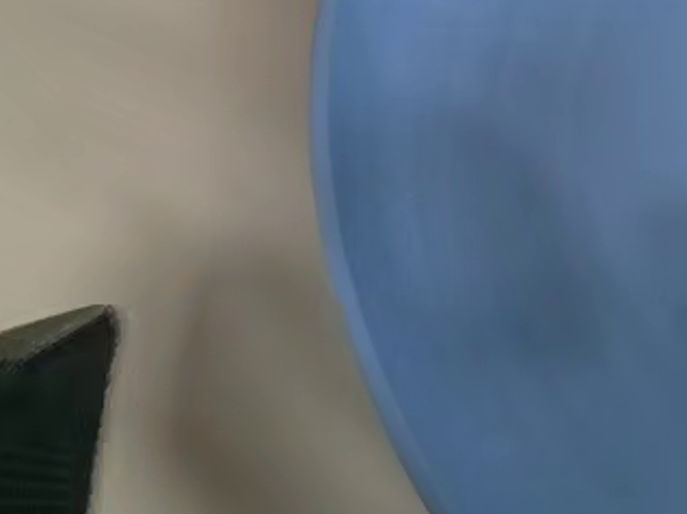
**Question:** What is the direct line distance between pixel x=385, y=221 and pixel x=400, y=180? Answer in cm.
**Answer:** 0.7 centimeters

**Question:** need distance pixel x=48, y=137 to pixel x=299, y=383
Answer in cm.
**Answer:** 5.8 centimeters

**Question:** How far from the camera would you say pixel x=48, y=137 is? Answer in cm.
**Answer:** 13.8 centimeters

